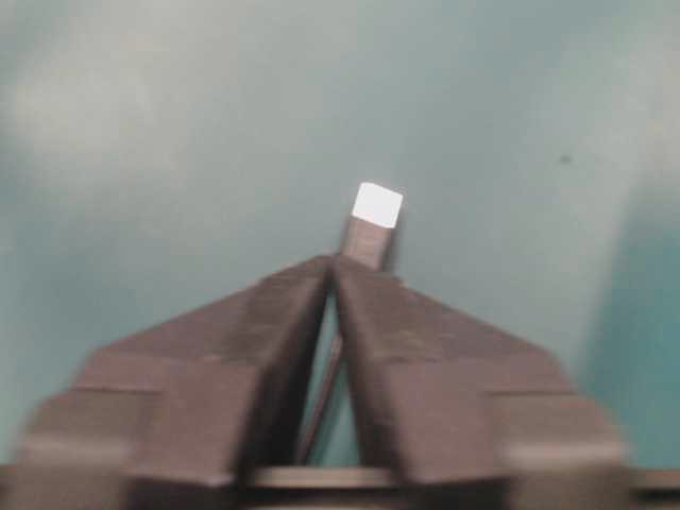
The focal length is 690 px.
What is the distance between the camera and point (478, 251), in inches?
Approximately 7.6 inches.

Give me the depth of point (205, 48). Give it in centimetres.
I'd estimate 20.7 centimetres.

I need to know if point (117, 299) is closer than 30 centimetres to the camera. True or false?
True.

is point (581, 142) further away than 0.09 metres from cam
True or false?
True.

